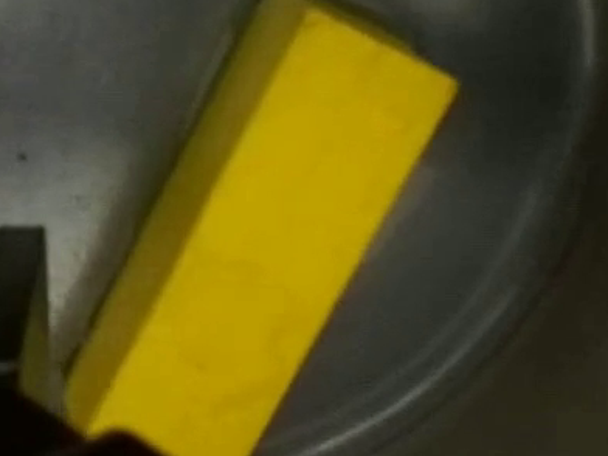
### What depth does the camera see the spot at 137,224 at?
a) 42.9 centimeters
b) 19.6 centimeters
b) 19.6 centimeters

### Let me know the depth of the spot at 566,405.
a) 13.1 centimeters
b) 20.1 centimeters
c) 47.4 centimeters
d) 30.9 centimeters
b) 20.1 centimeters

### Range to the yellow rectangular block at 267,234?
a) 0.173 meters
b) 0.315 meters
a) 0.173 meters

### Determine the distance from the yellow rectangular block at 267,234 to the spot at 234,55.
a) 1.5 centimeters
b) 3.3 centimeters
b) 3.3 centimeters

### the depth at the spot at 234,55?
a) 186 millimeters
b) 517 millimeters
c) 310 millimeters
a) 186 millimeters

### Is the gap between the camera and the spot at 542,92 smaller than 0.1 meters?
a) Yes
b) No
b) No

